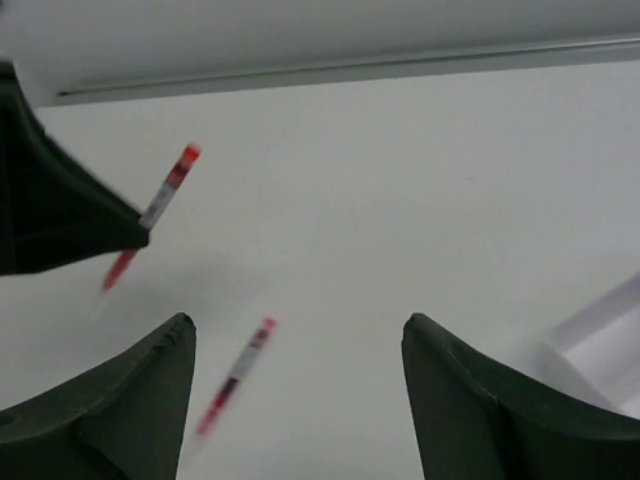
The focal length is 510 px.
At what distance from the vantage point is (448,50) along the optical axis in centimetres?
56.6

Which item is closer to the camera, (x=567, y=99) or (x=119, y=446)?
(x=119, y=446)

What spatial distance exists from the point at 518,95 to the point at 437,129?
7.9 cm

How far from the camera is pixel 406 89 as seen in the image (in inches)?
20.97

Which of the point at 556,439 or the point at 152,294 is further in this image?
the point at 152,294

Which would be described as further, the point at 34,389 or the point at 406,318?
the point at 34,389

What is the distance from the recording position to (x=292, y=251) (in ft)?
1.567

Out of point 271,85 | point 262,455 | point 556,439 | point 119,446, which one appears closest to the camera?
point 556,439

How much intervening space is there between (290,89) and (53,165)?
381mm

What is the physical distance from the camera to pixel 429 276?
0.420 meters

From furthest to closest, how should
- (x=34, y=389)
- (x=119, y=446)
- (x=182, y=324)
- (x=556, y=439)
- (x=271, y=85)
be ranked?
(x=271, y=85) → (x=34, y=389) → (x=182, y=324) → (x=119, y=446) → (x=556, y=439)

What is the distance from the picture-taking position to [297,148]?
54.3 centimetres

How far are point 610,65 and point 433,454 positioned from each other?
0.466 meters

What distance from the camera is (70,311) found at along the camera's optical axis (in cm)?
53.6

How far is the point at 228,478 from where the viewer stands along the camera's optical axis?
0.390m

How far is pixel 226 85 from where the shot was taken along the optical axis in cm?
67.8

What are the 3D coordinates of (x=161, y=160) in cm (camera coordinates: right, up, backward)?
(-19.0, 9.5, -61.0)

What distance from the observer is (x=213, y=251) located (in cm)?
51.0

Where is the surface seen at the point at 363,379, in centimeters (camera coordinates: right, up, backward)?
(3.3, -10.8, -39.5)

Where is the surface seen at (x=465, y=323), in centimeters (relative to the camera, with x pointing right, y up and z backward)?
(11.0, -6.3, -39.1)

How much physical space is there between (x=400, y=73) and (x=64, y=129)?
47.9cm

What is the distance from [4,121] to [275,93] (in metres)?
0.396

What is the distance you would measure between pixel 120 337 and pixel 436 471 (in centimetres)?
44.4
